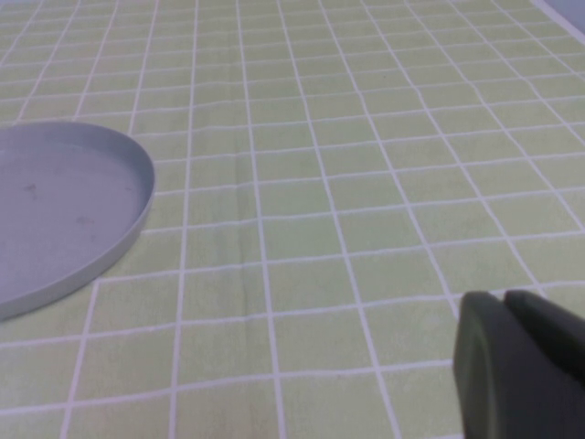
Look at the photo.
> What depth does the camera see the grey-blue plate near <55, 211> at? Measure in centimetres. A rough figure will do. Tell me briefly.
I'd estimate 38 cm.
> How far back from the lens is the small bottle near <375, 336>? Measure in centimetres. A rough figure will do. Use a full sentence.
I can't tell, because I don't see any small bottle.
> What's the camera's distance to the spot at pixel <488, 197>? Measure in centimetres. A rough figure will do. Tell me briefly.
The camera is 38 cm from the spot at pixel <488, 197>.
